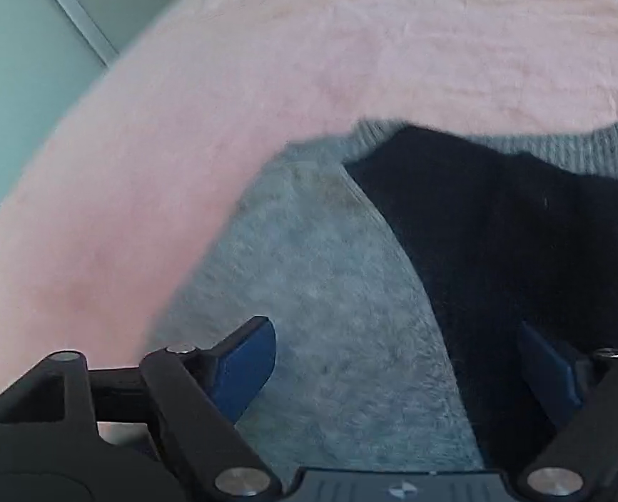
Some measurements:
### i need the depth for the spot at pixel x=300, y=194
around 19.6 cm

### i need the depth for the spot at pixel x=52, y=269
around 37.9 cm

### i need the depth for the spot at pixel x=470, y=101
around 25.7 cm

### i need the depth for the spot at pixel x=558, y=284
around 14.4 cm

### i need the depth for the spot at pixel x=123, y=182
around 39.7 cm

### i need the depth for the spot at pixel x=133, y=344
around 27.6 cm

